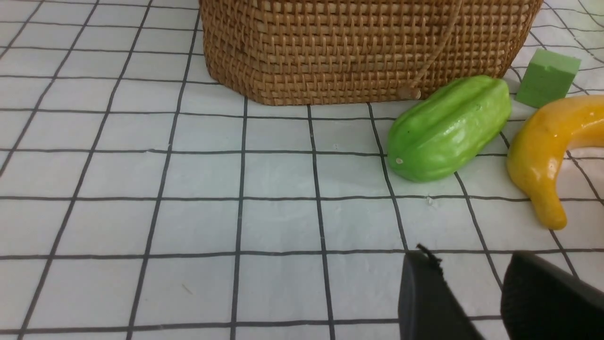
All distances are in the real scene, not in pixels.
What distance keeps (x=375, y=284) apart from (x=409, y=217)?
0.05 m

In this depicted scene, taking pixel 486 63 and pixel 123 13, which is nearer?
pixel 486 63

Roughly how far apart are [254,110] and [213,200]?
3.65 inches

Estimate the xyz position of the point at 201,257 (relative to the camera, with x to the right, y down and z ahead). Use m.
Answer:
(-0.056, 0.044, 0.230)

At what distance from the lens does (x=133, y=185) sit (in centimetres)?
26.1

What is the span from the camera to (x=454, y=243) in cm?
25.0

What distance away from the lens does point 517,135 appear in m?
0.30

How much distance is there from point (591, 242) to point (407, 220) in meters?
0.11

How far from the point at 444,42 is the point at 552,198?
12.9cm

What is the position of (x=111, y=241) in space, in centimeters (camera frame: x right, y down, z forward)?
(-10.5, 3.6, 23.2)

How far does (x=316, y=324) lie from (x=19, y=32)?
35.8 centimetres

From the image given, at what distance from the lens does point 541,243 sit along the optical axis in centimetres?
25.5

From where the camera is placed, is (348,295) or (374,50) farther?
(374,50)

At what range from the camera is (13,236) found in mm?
230

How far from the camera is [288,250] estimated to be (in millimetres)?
237

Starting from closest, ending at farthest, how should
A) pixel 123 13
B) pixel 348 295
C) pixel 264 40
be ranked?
pixel 348 295, pixel 264 40, pixel 123 13

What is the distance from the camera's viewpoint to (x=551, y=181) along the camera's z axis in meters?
0.27

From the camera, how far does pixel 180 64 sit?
35.6 cm

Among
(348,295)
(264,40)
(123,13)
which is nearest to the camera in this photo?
(348,295)

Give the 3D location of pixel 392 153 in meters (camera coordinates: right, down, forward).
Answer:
(0.057, -0.014, 0.275)

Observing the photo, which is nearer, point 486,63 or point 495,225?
point 495,225

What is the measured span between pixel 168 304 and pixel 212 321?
0.02 metres

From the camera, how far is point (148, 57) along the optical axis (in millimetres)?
359
